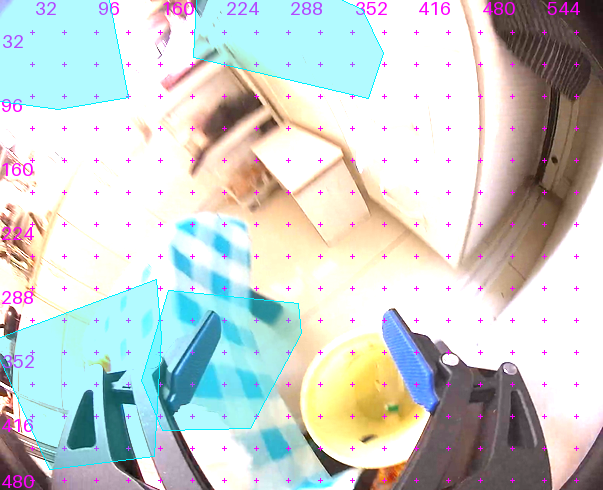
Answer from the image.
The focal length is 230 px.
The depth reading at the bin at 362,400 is 16.2 in.
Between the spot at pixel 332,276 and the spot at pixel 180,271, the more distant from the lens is the spot at pixel 332,276.
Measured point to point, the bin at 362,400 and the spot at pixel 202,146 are 42.0 in apart.
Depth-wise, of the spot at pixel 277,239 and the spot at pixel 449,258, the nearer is the spot at pixel 449,258.
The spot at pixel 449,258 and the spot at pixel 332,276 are 13.6 in apart.
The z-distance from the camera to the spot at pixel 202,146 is 34.4 in.
